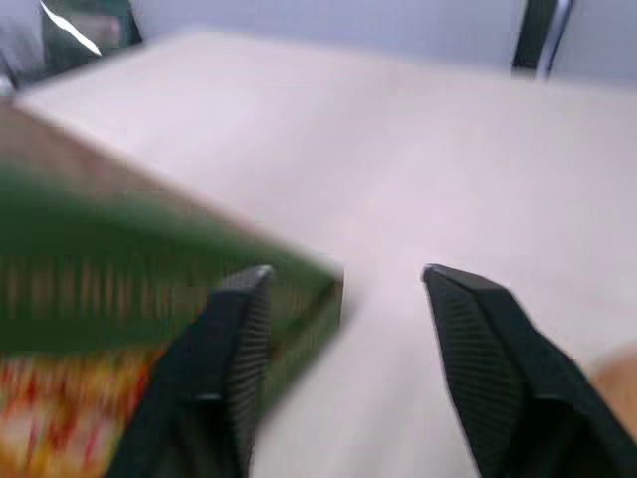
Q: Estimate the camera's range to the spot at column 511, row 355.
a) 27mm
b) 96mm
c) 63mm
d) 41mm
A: c
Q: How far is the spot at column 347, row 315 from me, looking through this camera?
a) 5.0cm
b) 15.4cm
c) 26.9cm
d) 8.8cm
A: c
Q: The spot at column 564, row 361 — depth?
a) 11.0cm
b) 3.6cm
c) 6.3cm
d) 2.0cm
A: c
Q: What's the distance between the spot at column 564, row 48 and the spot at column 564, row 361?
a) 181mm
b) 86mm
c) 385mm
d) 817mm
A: d
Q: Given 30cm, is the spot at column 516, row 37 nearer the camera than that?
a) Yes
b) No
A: b
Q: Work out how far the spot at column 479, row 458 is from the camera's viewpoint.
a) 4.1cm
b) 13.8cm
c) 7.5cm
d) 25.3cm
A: c
